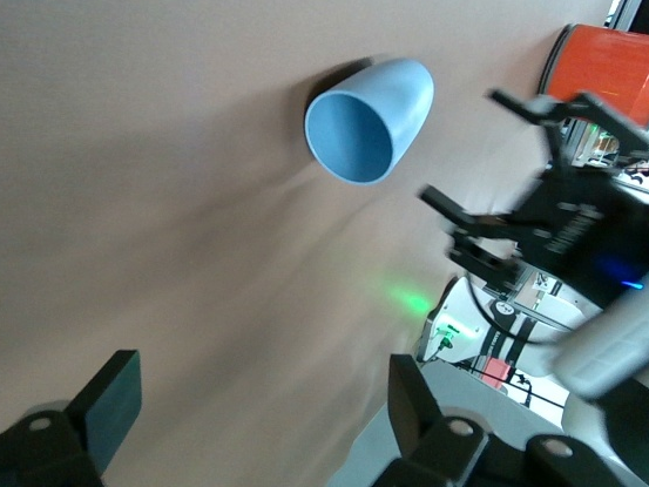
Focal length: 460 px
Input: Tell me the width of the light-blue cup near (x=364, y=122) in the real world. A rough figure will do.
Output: 7 cm
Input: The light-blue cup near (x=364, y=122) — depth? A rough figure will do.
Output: 38 cm
